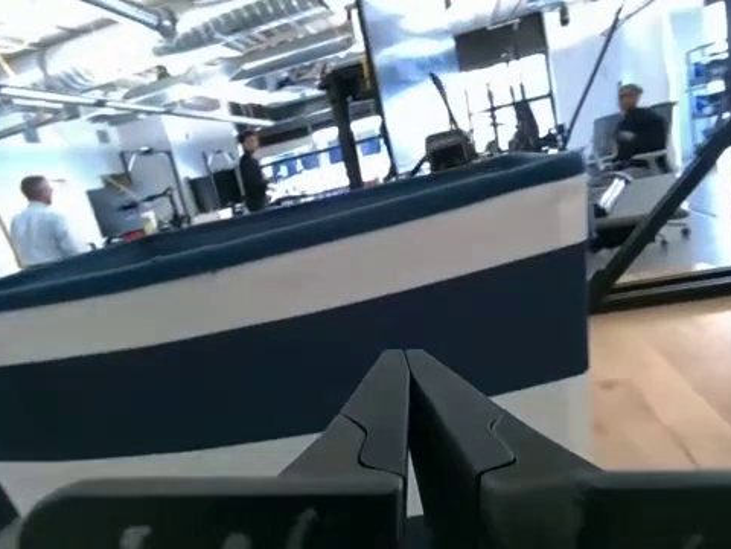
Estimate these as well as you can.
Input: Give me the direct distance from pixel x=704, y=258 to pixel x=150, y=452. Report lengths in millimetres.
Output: About 798 mm
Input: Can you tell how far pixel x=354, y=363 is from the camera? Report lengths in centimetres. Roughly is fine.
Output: About 24 cm
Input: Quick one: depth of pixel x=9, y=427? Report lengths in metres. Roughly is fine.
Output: About 0.29 m
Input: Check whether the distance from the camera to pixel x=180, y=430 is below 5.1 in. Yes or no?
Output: No
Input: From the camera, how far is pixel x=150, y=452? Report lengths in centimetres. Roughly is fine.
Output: About 27 cm
